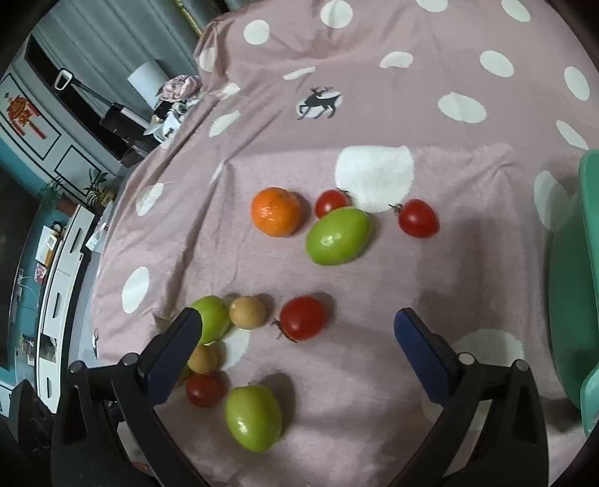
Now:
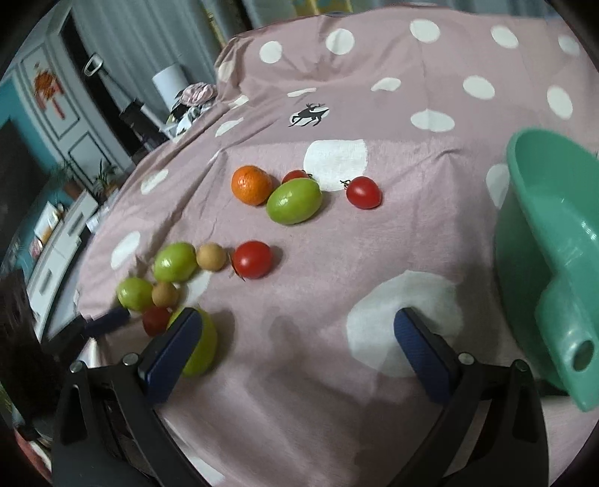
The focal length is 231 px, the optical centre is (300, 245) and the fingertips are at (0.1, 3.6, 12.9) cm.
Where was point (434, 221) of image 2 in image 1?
[502, 260]
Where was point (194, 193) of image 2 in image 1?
[203, 223]
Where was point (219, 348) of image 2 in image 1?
[283, 415]
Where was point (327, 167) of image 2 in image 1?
[367, 182]
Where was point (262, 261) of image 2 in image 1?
[315, 320]
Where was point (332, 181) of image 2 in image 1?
[374, 200]
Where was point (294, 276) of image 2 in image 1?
[354, 332]
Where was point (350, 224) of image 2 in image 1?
[407, 261]
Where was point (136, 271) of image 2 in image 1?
[158, 331]
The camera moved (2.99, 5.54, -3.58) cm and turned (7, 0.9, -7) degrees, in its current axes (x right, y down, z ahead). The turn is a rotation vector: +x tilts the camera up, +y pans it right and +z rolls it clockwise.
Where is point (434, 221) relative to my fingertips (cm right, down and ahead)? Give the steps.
Match in image 1: (502, 260)
Lens distortion: too large to triangulate
Estimated depth ~ 14.2 cm
Right of the camera ~ 9.4 cm
Down from the camera ~ -1.7 cm
From the fingertips = (right, down, depth) - fingertips = (9.4, -1.7, 14.2) - (0.1, 3.6, 12.9) = (9.3, -5.3, 1.3) cm
Would the fingertips close on that exact spot? no
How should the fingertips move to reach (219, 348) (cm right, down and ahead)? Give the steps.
Match in image 1: (283, 415)
Lens distortion: too large to triangulate
Estimated depth ~ 14.8 cm
Right of the camera ~ -5.9 cm
Down from the camera ~ 7.5 cm
From the fingertips = (right, down, depth) - fingertips = (-5.9, 7.5, 14.8) - (0.1, 3.6, 12.9) = (-6.0, 3.9, 1.9) cm
Would the fingertips close on that exact spot? no
